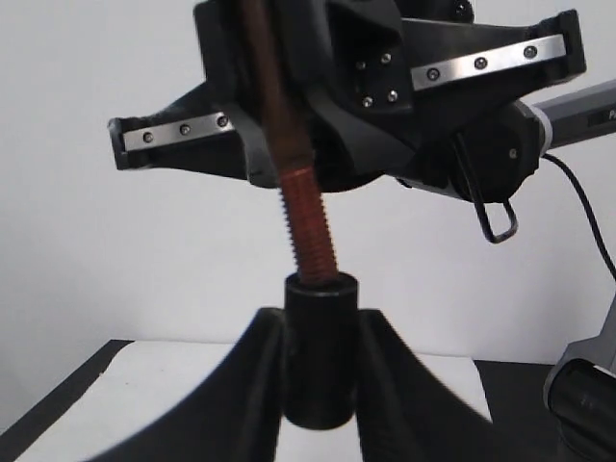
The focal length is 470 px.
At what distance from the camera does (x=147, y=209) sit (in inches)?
29.46

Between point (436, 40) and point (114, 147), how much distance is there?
0.12 m

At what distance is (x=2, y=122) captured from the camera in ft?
2.40

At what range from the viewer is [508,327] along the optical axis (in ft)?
2.40

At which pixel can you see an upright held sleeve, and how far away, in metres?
[321, 365], 0.103 metres

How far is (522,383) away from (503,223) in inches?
9.13

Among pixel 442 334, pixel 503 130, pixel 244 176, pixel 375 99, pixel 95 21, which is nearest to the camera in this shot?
pixel 375 99

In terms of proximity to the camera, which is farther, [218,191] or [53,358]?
[53,358]

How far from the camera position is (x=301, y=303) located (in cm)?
10.1

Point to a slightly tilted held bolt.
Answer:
(289, 164)

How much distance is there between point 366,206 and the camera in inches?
27.72

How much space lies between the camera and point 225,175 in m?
0.18

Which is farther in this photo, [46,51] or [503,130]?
[46,51]

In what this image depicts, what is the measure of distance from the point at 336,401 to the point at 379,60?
9.6 cm

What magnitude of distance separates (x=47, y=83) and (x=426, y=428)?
2.537 feet

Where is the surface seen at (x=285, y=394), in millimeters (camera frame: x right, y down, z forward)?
(-5, 41, 108)

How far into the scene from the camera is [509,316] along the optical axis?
727 millimetres

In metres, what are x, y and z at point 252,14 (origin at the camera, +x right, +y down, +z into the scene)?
(-0.011, -0.037, 0.091)

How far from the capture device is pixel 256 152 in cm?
13.5
